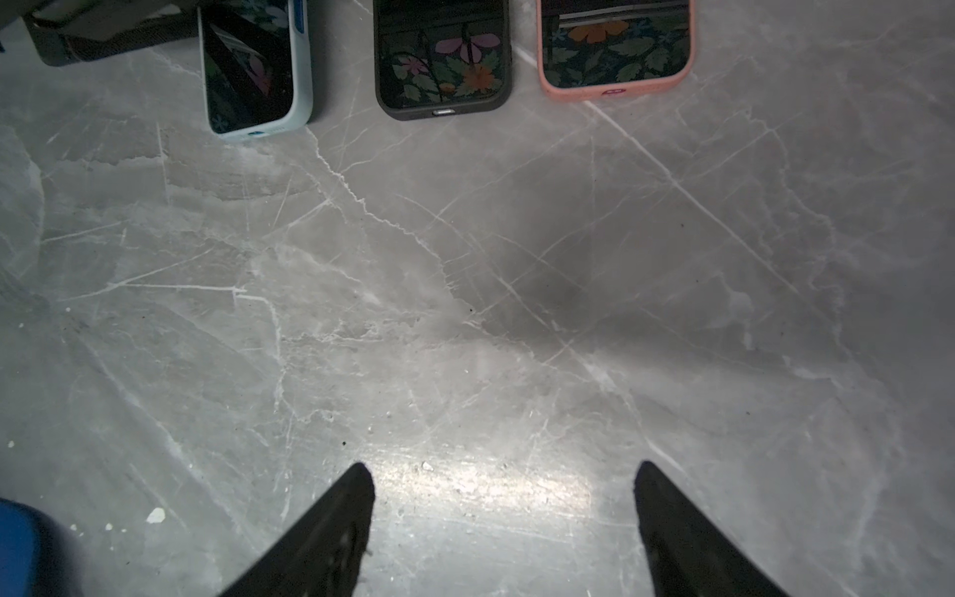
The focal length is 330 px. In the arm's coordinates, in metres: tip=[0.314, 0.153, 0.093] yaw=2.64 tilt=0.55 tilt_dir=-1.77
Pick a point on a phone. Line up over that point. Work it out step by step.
Phone: pixel (253, 34)
Spot straight below the gripper: (522, 401)
Error right in the picture ≈ -0.150 m
Error up in the picture ≈ 0.190 m
Picture right, in the arm's axes = (cos(yaw), sin(yaw)) = (cos(2.64), sin(2.64)) = (-0.877, 0.481)
Picture up, in the arm's axes = (-sin(yaw), cos(yaw)) = (-0.481, -0.877)
Move = error right * picture right + error up * picture up = -0.150 * (-0.877, 0.481) + 0.190 * (-0.481, -0.877) = (0.040, -0.239) m
Target = tip + move = (0.314, 0.153) + (0.040, -0.239) = (0.354, -0.086) m
Distance to move = sqrt(0.040^2 + (-0.239)^2) = 0.242 m
Lined up before the move (within 0.02 m)? 0.242 >= 0.02, so no
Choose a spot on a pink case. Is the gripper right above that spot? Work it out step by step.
Pink case: pixel (618, 90)
Spot straight below the gripper: (522, 401)
Error right in the picture ≈ 0.049 m
Error up in the picture ≈ 0.146 m
Picture right, in the arm's axes = (cos(yaw), sin(yaw)) = (cos(2.64), sin(2.64)) = (-0.877, 0.481)
Picture up, in the arm's axes = (-sin(yaw), cos(yaw)) = (-0.481, -0.877)
Move = error right * picture right + error up * picture up = 0.049 * (-0.877, 0.481) + 0.146 * (-0.481, -0.877) = (-0.113, -0.104) m
Target = tip + move = (0.314, 0.153) + (-0.113, -0.104) = (0.201, 0.049) m
Distance to move = sqrt((-0.113)^2 + (-0.104)^2) = 0.154 m
Lined up (within 0.02 m)? 0.154 >= 0.02, so no
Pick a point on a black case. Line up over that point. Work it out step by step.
Black case: pixel (482, 104)
Spot straight below the gripper: (522, 401)
Error right in the picture ≈ -0.019 m
Error up in the picture ≈ 0.146 m
Picture right, in the arm's axes = (cos(yaw), sin(yaw)) = (cos(2.64), sin(2.64)) = (-0.877, 0.481)
Picture up, in the arm's axes = (-sin(yaw), cos(yaw)) = (-0.481, -0.877)
Move = error right * picture right + error up * picture up = -0.019 * (-0.877, 0.481) + 0.146 * (-0.481, -0.877) = (-0.054, -0.137) m
Target = tip + move = (0.314, 0.153) + (-0.054, -0.137) = (0.260, 0.016) m
Distance to move = sqrt((-0.054)^2 + (-0.137)^2) = 0.147 m
Lined up before the move (within 0.02 m)? 0.147 >= 0.02, so no
